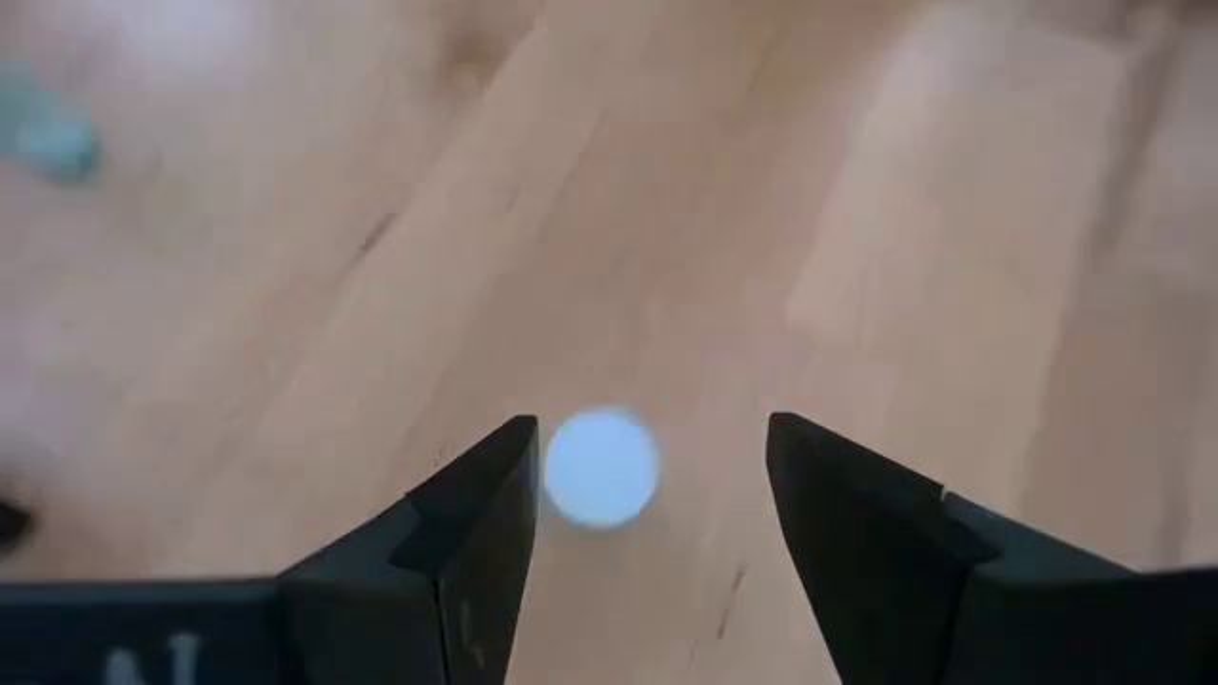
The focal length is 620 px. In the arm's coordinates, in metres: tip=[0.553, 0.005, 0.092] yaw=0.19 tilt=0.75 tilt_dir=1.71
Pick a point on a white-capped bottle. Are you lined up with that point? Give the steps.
White-capped bottle: pixel (600, 467)
Where the gripper would land if lowered vertically: (645, 480)
Gap right in the image ≈ -0.011 m
Gap up in the image ≈ 0.003 m
Image right, in the arm's axes = (cos(yaw), sin(yaw)) = (cos(0.19), sin(0.19)) = (0.982, 0.189)
Image up, in the arm's axes = (-sin(yaw), cos(yaw)) = (-0.189, 0.982)
Move = gap right · image right + gap up · image up = -0.011 · (0.982, 0.189) + 0.003 · (-0.189, 0.982) = (-0.011, 0.001) m
Goal = tip + move = (0.553, 0.005) + (-0.011, 0.001) = (0.542, 0.006) m
Distance to move = √((-0.011)² + 0.001²) = 0.011 m
Lined up (within 0.02 m)? 0.011 < 0.02, so yes
